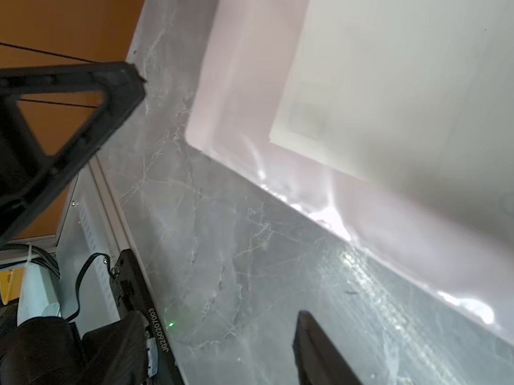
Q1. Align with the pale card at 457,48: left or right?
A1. To reach the pale card at 457,48, the hand has to go right.

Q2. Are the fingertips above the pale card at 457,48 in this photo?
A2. No.

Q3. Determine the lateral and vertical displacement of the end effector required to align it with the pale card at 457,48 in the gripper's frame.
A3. To line the gripper up with the pale card at 457,48 in its own frame, it should move 83 mm to the right and 69 mm up.

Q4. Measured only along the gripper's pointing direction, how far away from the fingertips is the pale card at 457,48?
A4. The along-axis distance from the fingertips to the pale card at 457,48 works out to 51 mm.

